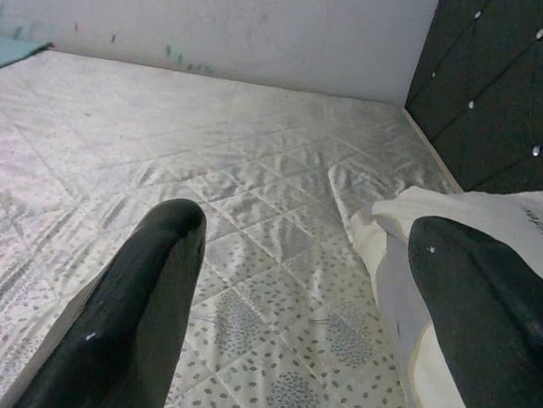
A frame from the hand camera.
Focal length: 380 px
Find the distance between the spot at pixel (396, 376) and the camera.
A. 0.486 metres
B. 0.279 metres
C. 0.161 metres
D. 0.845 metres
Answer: A. 0.486 metres
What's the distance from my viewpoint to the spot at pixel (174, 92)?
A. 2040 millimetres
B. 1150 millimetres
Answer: B. 1150 millimetres
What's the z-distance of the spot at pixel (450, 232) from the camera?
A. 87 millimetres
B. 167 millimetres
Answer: A. 87 millimetres
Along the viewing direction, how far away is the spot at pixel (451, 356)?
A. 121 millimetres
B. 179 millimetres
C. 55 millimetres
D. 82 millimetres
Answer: D. 82 millimetres
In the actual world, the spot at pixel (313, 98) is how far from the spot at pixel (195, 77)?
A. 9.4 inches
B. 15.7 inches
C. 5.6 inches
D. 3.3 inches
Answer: B. 15.7 inches
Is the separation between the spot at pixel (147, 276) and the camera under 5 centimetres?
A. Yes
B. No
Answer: B. No
